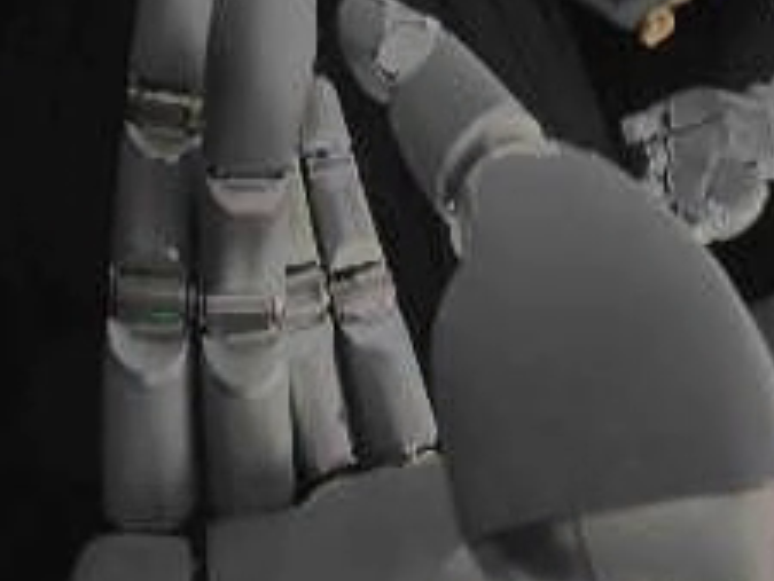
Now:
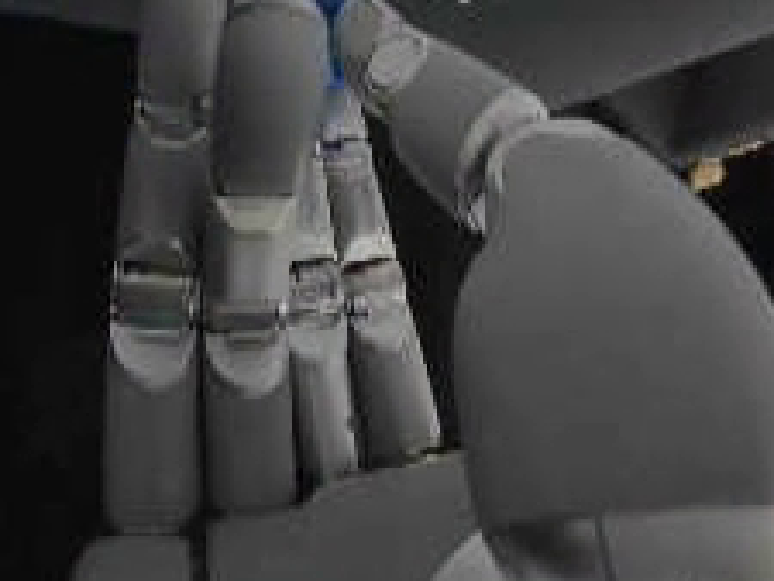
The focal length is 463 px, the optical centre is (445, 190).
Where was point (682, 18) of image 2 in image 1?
out of view
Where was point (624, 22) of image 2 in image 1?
out of view
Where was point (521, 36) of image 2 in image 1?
out of view
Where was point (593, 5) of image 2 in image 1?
out of view
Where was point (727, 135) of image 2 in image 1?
out of view
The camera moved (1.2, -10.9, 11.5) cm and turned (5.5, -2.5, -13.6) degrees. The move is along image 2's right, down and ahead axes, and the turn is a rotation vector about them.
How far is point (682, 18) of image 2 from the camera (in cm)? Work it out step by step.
Match in image 1: out of view, so can't triangulate
Depth by eye ≈ 40.7 cm
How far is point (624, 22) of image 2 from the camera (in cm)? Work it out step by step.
Match in image 1: out of view, so can't triangulate
Depth by eye ≈ 38.9 cm
